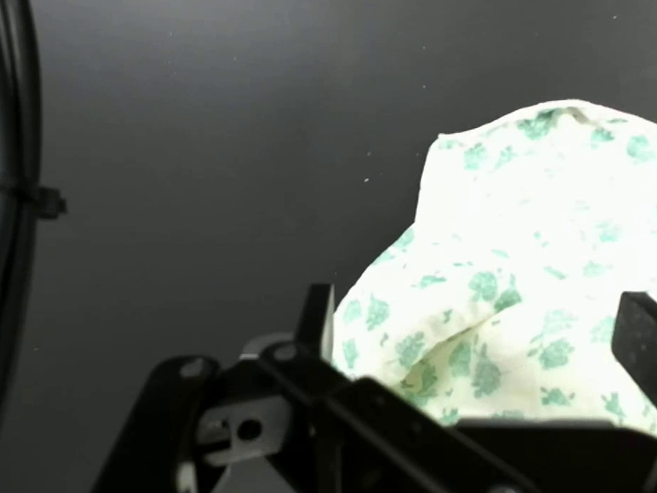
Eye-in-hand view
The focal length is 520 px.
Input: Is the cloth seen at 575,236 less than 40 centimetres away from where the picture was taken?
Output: Yes
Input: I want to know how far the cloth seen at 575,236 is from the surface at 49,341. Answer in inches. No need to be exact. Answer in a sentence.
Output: The surface at 49,341 lies at a distance from the cloth seen at 575,236 of about 12 inches.
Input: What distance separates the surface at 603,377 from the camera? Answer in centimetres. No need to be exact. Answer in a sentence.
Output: The estimated depth of the surface at 603,377 from the camera is 20 centimetres.
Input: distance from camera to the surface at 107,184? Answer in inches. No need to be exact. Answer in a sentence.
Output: Seen from the camera, the surface at 107,184 lies at a depth of 12 inches.
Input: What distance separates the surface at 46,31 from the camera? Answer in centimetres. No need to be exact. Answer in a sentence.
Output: The surface at 46,31 appears at a camera distance of 31 centimetres.
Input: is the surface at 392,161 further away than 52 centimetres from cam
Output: No
